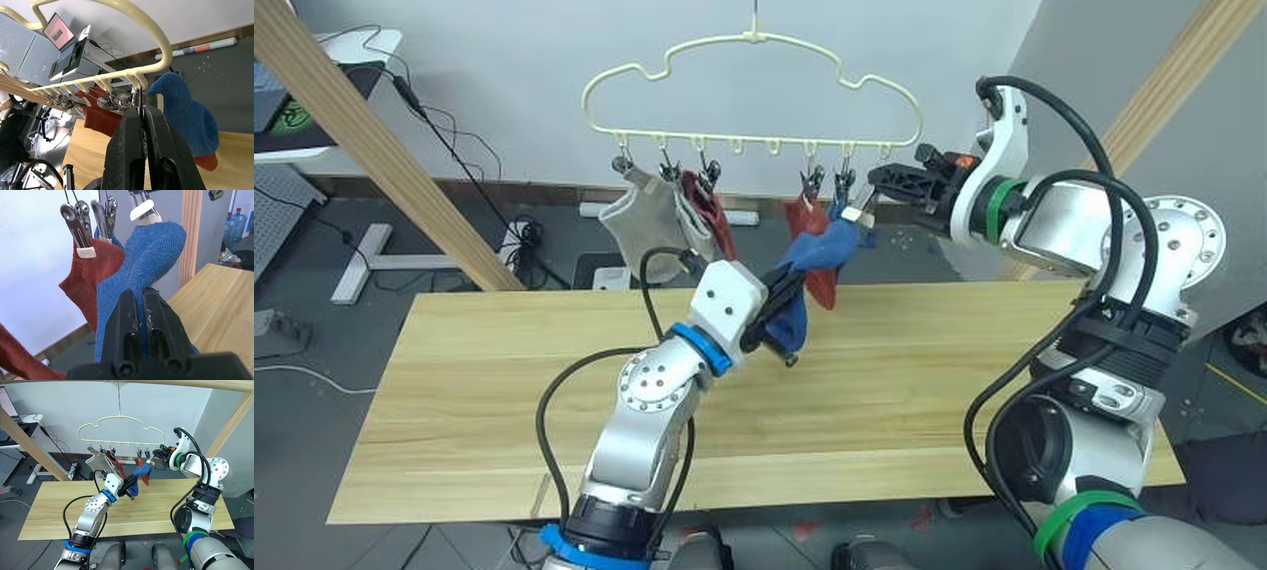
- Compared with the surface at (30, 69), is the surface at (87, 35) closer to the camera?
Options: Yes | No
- Yes
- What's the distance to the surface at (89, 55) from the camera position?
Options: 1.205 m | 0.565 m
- 1.205 m
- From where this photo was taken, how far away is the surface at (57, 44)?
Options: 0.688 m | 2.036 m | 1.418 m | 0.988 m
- 1.418 m
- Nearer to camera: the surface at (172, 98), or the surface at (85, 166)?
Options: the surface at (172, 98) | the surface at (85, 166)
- the surface at (172, 98)
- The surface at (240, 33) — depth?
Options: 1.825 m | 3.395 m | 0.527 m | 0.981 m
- 0.981 m
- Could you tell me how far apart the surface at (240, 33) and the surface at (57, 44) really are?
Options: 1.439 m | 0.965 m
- 1.439 m
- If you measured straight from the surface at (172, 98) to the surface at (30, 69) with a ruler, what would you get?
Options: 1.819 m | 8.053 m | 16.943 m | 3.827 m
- 1.819 m
